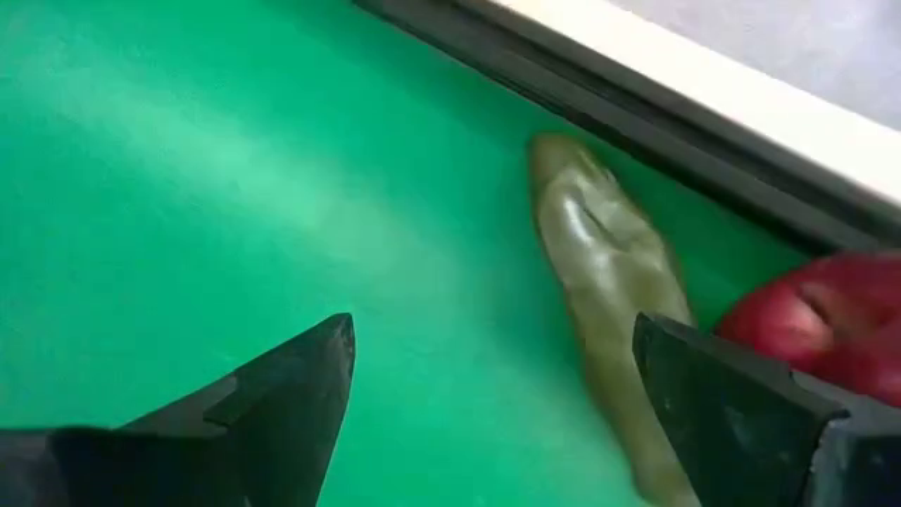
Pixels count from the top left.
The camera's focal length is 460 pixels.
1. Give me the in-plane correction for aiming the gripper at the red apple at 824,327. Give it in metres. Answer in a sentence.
The alignment correction needed for the red apple at 824,327 in the gripper's frame is 0.070 m right and 0.005 m up.
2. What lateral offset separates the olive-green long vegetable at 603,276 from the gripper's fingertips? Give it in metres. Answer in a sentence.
Centering the tool tip on the olive-green long vegetable at 603,276 calls for a sideways translation of 0.035 m right.
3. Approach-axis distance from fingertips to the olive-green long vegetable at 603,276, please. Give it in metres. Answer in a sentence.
Projected onto the approach axis, the distance from the fingertips to the olive-green long vegetable at 603,276 comes to 0.038 m.
